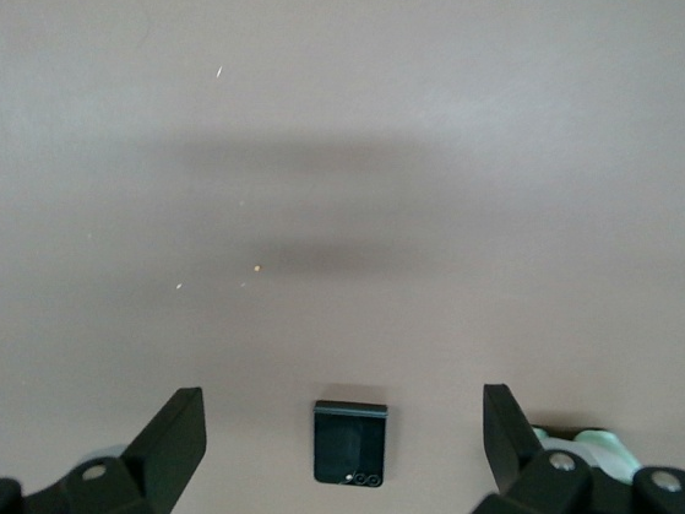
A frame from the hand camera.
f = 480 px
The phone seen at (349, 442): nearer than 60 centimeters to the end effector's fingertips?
yep
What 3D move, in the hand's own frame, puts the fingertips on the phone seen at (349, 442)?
1.1 centimeters left, 18.7 centimeters down, 27.4 centimeters forward
